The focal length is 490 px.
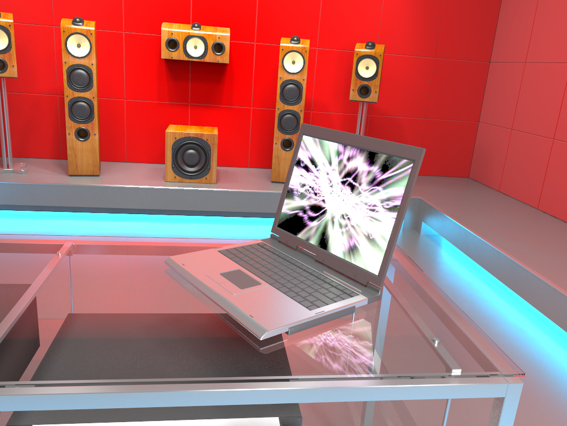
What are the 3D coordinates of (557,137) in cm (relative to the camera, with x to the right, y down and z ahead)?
(186, -51, 333)

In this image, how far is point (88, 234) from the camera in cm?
306

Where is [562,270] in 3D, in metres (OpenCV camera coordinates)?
(1.35, 0.28, 2.38)

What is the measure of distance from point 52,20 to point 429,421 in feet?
11.9

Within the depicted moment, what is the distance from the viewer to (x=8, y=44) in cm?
316

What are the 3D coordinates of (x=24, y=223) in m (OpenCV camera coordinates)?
(-1.68, 0.07, 3.18)

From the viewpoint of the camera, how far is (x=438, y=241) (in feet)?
11.3

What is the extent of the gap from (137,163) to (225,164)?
715 mm

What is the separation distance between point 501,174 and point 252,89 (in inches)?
83.6

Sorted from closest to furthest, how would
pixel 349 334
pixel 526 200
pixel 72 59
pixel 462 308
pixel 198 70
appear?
pixel 349 334 → pixel 462 308 → pixel 72 59 → pixel 526 200 → pixel 198 70

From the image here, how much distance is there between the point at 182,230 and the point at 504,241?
1981 mm

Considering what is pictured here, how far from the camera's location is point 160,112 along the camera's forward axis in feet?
12.9

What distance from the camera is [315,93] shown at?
4046 millimetres

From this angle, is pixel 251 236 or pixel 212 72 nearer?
pixel 251 236

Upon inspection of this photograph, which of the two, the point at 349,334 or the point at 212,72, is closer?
the point at 349,334

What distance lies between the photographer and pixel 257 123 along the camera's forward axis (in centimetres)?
405

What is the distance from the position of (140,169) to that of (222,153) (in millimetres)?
687

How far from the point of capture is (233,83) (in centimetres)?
393

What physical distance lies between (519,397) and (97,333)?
639 millimetres

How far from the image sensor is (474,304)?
2515mm

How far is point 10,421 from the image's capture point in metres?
0.72

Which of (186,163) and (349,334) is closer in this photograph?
(349,334)

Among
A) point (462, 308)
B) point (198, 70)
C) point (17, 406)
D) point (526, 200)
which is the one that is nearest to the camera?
point (17, 406)
